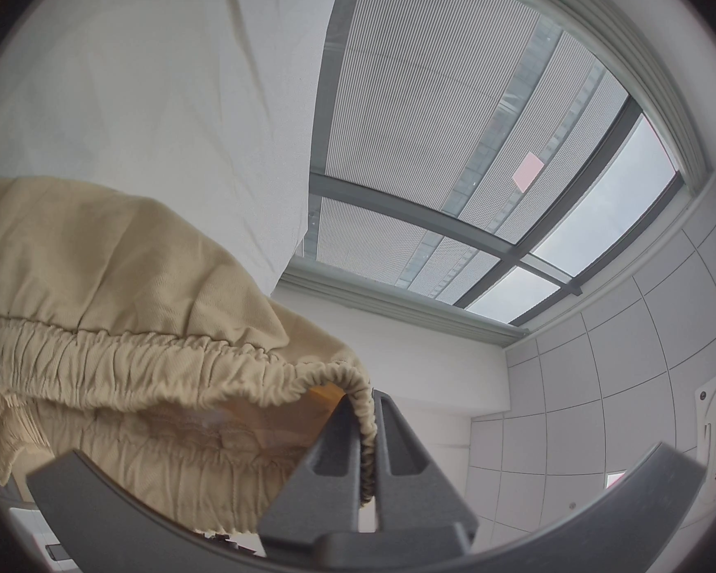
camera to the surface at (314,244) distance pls 174 cm
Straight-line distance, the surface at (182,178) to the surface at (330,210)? 115 cm
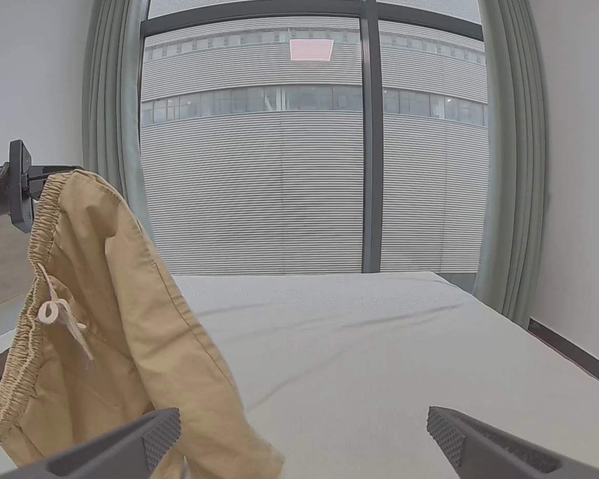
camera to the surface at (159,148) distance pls 149 cm
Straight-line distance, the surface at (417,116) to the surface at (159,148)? 152 cm
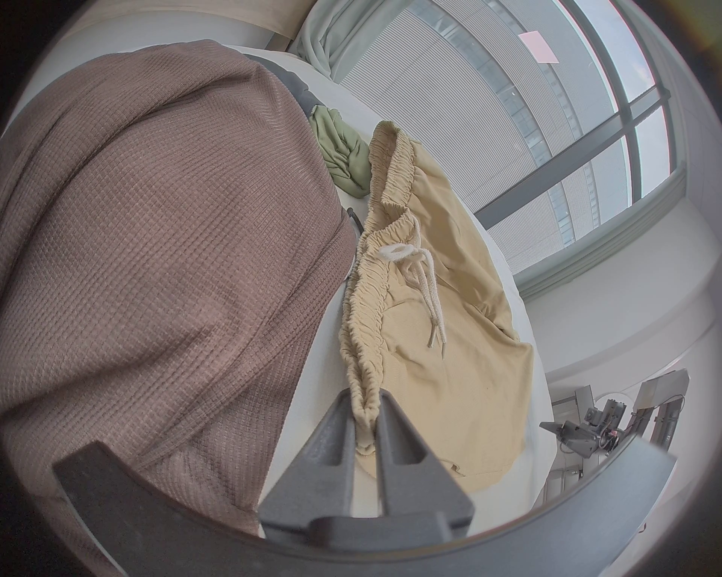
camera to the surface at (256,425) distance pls 7 cm
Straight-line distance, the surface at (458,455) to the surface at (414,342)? 11 cm
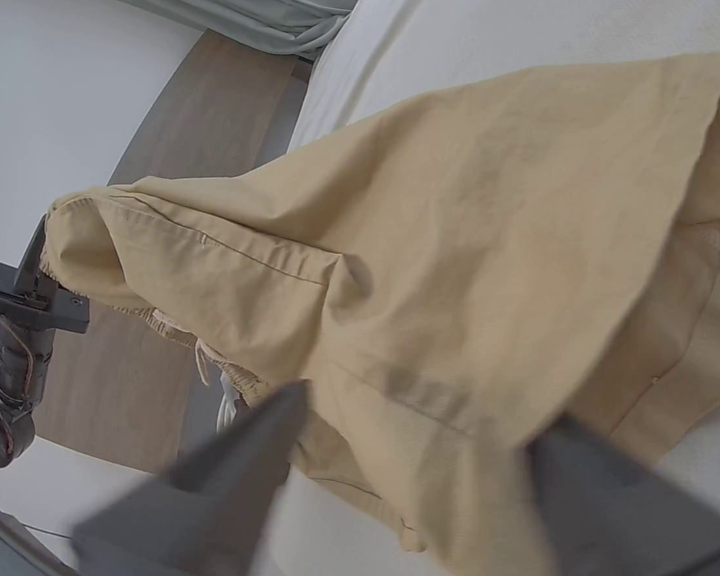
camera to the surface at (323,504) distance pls 31 cm
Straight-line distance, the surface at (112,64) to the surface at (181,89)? 31 cm
